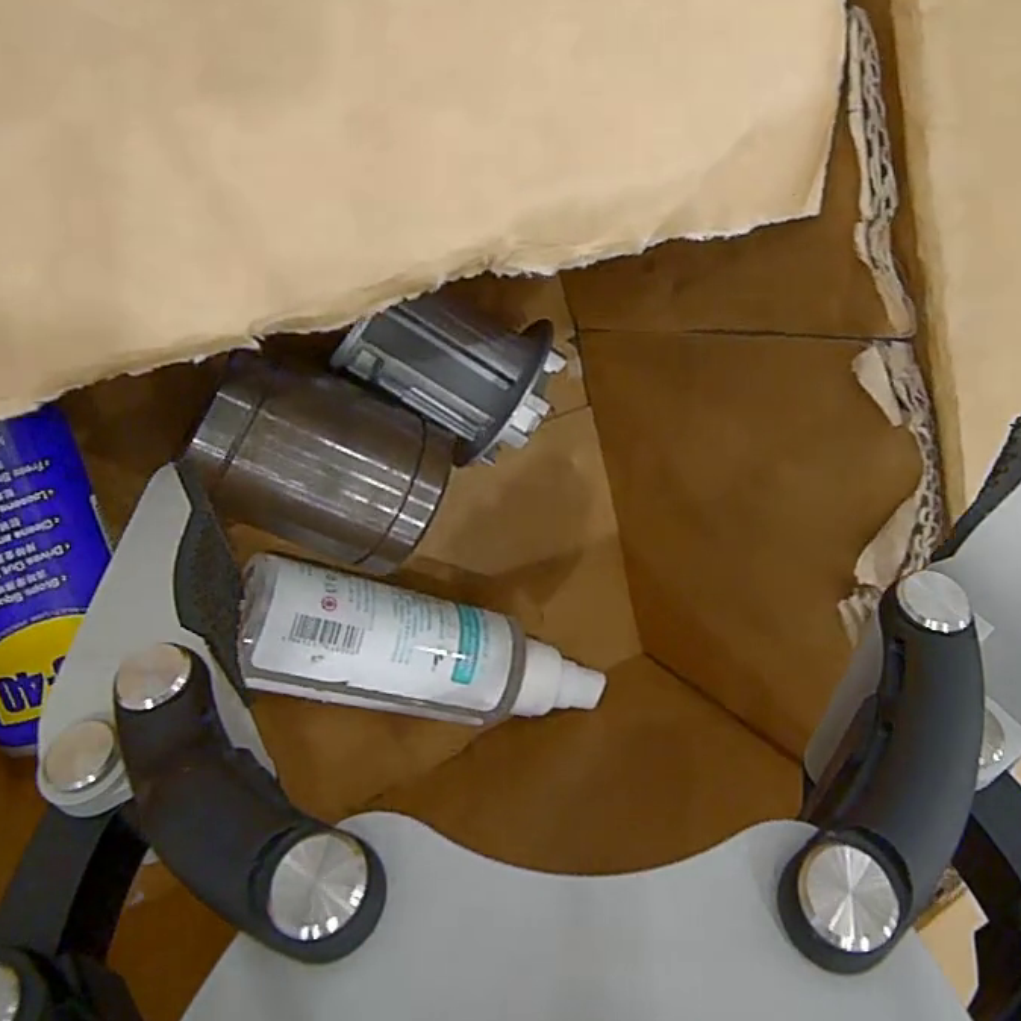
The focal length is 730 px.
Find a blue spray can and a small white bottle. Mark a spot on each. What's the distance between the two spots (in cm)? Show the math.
Blue spray can: pixel (9, 586), depth ≈ 17.7 cm
Small white bottle: pixel (396, 655), depth ≈ 22.8 cm
Gap in the image plane ≈ 8.6 cm
Depth gap = 22.8 - 17.7 = 5.1 cm
Straight-line distance = √(gap in the image plane² + depth gap²) = √(8.6² + 5.1²) = 10.0 cm
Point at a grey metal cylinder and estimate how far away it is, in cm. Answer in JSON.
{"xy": [326, 465], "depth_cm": 20.3}
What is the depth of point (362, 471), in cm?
20.7
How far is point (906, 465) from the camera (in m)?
0.167
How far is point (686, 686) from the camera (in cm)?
28.7
